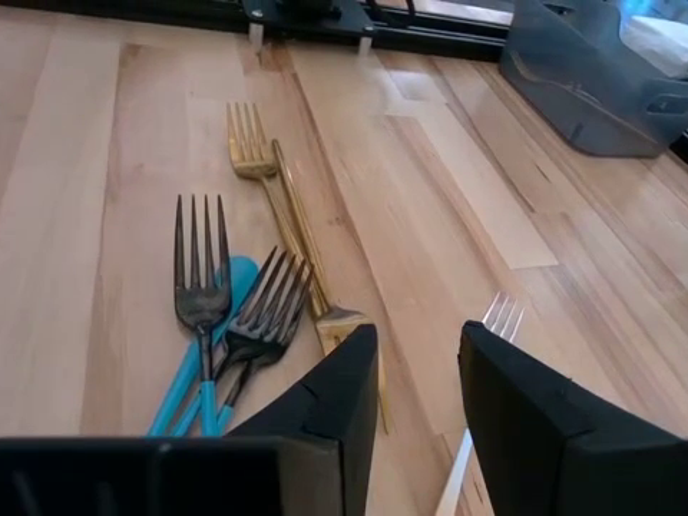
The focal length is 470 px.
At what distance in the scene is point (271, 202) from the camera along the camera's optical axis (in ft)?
0.94

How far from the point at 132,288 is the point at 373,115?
0.24 meters

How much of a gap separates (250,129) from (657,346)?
0.30 meters

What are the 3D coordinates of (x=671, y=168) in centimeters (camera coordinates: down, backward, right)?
(-8.9, -43.5, 32.6)

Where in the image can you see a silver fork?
[498,323]

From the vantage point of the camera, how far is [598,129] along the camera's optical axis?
0.40 m

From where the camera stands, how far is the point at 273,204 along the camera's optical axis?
28.5 centimetres

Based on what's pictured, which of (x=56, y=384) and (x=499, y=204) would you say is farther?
(x=499, y=204)

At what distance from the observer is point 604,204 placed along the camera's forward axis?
0.36m

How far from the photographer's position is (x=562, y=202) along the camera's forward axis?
13.93 inches

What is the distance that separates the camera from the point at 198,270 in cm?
23.8

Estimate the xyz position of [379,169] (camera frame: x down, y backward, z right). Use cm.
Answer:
(-6.4, -33.5, 2.6)

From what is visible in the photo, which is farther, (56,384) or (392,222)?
(392,222)

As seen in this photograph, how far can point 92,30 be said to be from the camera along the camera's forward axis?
388 millimetres

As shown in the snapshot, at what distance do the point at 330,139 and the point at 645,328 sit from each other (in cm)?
24.9

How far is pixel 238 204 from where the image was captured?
0.28 metres

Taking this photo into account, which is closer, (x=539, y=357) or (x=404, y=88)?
(x=539, y=357)

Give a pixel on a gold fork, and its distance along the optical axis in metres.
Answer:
(255, 168), 0.300 metres

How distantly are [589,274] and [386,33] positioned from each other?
32.1 cm
